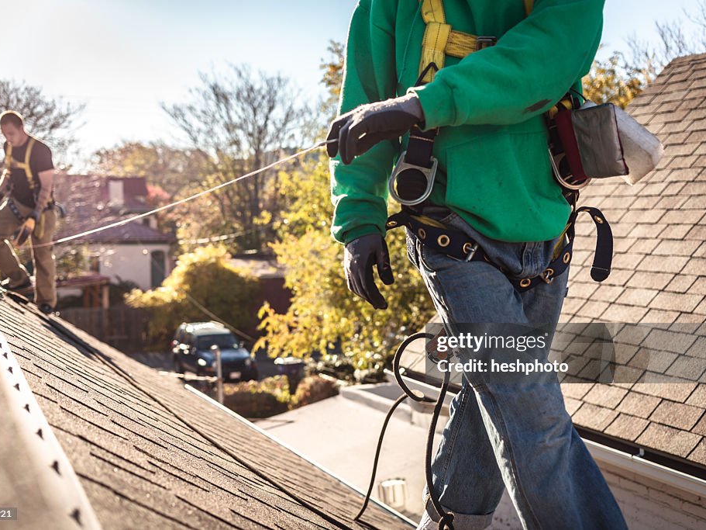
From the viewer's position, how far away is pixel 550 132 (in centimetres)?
172

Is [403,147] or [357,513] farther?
[357,513]

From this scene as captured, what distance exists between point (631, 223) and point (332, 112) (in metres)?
16.8

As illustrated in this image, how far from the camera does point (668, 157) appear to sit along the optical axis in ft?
15.2

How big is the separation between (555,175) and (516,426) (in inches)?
23.8

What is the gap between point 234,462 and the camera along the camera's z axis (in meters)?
2.11

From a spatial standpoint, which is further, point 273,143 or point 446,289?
point 273,143

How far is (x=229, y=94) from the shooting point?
3046cm

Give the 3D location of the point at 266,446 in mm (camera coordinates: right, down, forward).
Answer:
(-430, 898, 3536)

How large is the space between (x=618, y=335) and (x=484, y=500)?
2.09 m

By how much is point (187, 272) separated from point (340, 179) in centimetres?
2338

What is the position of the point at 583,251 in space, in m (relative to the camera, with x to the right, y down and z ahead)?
(1.46, -0.08, 4.53)

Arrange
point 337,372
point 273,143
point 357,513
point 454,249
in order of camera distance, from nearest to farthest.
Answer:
point 454,249 < point 357,513 < point 337,372 < point 273,143

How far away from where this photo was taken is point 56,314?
569 centimetres

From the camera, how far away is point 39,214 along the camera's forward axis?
18.4 ft

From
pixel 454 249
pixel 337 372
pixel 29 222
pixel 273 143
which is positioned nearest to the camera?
pixel 454 249

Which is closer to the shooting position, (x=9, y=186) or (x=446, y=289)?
(x=446, y=289)

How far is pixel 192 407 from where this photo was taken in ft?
11.9

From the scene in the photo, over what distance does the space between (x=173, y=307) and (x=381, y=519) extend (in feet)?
74.9

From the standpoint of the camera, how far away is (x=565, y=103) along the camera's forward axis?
5.68ft

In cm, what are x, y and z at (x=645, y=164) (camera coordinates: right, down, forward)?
(70, -24, 172)

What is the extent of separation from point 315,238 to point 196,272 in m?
13.3

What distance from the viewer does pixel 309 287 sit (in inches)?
488
